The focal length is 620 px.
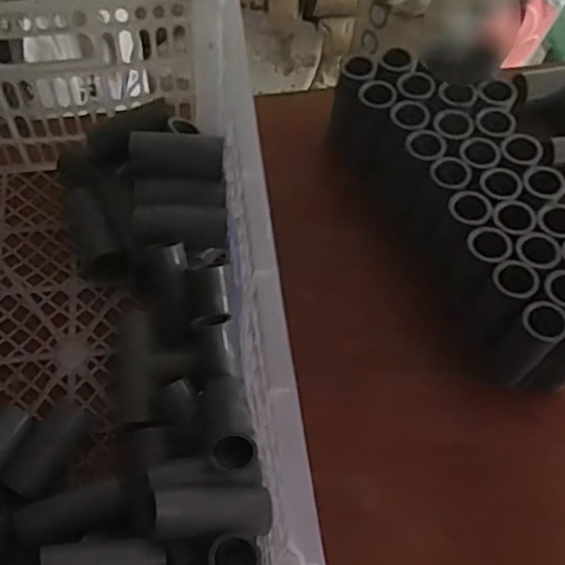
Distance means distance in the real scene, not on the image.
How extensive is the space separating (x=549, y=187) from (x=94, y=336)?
0.343 m

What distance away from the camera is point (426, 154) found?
49.1cm

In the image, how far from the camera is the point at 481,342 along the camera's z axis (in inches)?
18.04

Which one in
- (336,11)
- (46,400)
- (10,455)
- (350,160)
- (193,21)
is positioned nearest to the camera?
(10,455)

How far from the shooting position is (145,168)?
451mm

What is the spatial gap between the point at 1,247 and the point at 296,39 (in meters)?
0.824

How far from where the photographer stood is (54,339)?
446 millimetres

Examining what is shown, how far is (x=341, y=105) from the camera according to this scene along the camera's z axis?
557 millimetres

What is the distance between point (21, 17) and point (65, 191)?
128mm

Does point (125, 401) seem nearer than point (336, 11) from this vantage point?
Yes

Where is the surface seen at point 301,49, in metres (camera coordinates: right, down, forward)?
(0.022, -0.390, 1.166)

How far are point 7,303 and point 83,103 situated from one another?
170 millimetres

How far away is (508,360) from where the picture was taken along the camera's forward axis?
1.477 ft

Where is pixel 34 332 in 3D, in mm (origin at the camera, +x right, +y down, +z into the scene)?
(-188, 38, 448)

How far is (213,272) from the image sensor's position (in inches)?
16.90

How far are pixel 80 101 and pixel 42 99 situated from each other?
30 mm

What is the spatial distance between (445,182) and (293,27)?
0.829 m

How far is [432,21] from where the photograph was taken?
1063 mm

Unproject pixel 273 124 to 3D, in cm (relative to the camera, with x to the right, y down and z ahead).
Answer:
(-1.3, -13.5, 58.6)

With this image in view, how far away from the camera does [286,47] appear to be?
1156mm

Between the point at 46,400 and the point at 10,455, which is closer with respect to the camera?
the point at 10,455

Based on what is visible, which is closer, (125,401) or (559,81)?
(125,401)

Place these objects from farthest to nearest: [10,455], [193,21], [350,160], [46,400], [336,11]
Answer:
[336,11], [350,160], [193,21], [46,400], [10,455]
